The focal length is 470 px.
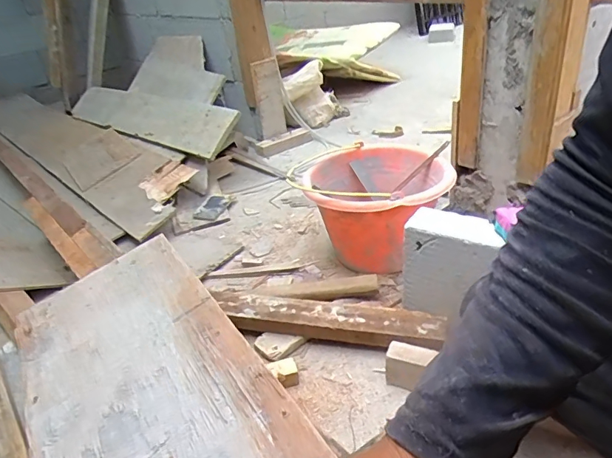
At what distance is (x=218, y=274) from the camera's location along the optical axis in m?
1.023

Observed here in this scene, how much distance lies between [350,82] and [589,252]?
174.6 cm

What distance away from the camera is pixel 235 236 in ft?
3.787

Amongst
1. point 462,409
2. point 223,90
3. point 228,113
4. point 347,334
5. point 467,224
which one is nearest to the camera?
point 462,409

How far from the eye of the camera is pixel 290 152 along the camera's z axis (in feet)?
5.217

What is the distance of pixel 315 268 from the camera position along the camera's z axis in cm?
99.4

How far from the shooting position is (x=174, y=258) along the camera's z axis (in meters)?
0.709

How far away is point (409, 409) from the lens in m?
0.259

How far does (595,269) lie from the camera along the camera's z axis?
25.4 cm

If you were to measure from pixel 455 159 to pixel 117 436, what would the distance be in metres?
0.785

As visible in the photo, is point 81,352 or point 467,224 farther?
point 467,224

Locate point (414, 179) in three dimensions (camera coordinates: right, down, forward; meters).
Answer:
(0.229, -0.106, 0.985)

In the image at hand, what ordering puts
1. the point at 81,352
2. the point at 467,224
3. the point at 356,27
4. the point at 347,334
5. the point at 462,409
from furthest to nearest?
the point at 356,27 → the point at 347,334 → the point at 467,224 → the point at 81,352 → the point at 462,409

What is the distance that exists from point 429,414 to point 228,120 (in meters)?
1.219

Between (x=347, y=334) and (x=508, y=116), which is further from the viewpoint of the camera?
(x=508, y=116)

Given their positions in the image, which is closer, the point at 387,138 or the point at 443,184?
the point at 443,184

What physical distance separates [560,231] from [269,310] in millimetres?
620

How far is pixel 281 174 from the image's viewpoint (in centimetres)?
144.9

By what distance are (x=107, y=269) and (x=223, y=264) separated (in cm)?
34.5

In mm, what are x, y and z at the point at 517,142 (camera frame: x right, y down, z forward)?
(401, -163, 881)

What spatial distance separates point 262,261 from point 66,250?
1.333ft

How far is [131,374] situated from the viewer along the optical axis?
543 millimetres

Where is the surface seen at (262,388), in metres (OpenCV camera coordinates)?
(-0.045, 0.164, 0.478)
